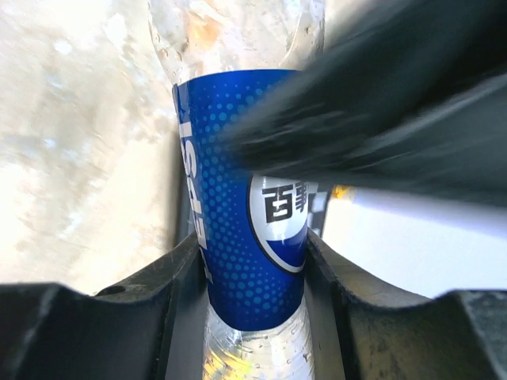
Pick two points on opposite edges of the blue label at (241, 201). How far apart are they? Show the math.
Actual span ≈ 3.8 cm
Edges: (192, 208), (305, 192)
Apparent span = √((305 − 192)² + (208 − 192)²) = 114 px
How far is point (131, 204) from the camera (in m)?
0.318
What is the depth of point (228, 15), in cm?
8.5
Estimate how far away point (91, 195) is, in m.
0.287
